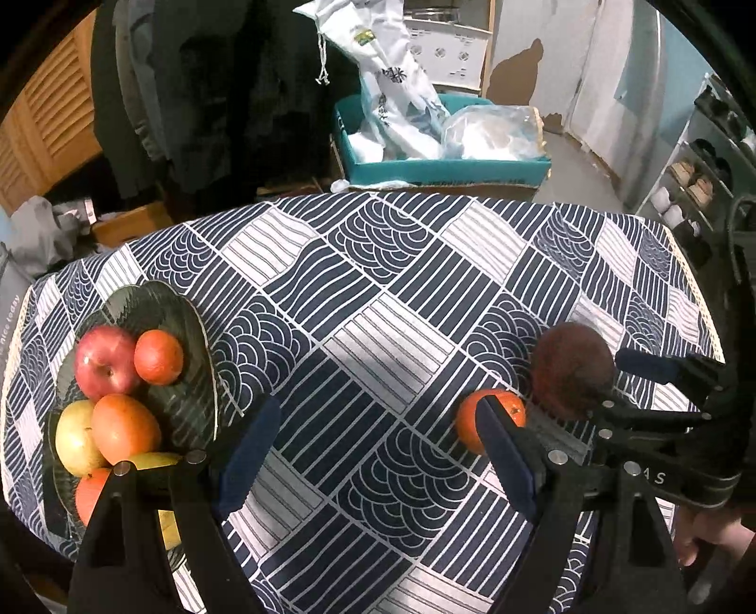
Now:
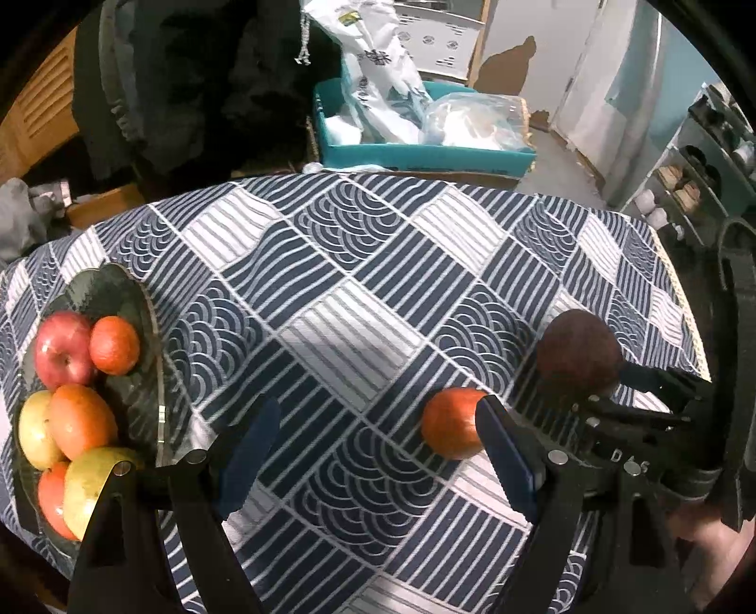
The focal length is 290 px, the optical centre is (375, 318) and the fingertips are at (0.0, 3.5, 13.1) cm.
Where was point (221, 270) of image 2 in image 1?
[263, 286]
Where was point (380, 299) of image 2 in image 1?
[414, 310]
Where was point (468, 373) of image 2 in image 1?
[496, 376]
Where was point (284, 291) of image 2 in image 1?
[326, 305]
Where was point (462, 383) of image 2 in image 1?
[491, 386]
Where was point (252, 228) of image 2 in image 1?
[289, 246]
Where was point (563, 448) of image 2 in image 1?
[585, 445]
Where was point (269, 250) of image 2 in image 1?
[308, 267]
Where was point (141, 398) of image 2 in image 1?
[185, 407]
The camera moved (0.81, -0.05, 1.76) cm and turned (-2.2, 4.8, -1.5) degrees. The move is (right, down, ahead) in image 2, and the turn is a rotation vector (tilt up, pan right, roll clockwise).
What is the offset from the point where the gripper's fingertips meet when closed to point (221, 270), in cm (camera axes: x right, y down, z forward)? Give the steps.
Same point in image 1: (263, 286)
Lens distortion: too large to triangulate
Depth ~ 19.7 cm
Right of the camera ~ -11.8 cm
Down from the camera ~ -3.6 cm
Offset = (right, down, depth) - fingertips = (-11.8, -3.6, 19.7) - (0.0, 3.5, 13.1) = (-11.8, -7.1, 6.6) cm
If I closed now, would that point be between the fingertips? no
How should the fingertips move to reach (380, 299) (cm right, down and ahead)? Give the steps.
Same point in image 1: (414, 310)
Lens distortion: small
Without the rotation = (414, 310) rotated by (2.2, -4.8, 1.5) degrees = (390, 300)
Shift in x = 390 - 380 = 10 px
Pixels from centre = 390 - 375 = 15 px
Depth = (focal length * move right - pixels from centre * move ahead) / shift = (290 * 0.81 - 15 * 1.76) / 10 = (234.9 - 26.4) / 10 = 208.5 / 10 = 20.9 cm
Right of the camera = (x - centre x) * depth / focal length = (380 - 375) * 20.9 / 290 = 0.4 cm
Down from the camera = (y - centre y) * depth / focal length = (299 - 318) * 20.9 / 290 = -1.4 cm
Offset = (right, down, depth) - fingertips = (0.4, -1.4, 20.9) - (0.0, 3.5, 13.1) = (0.4, -4.9, 7.8) cm
If I closed now, would that point be between the fingertips? no
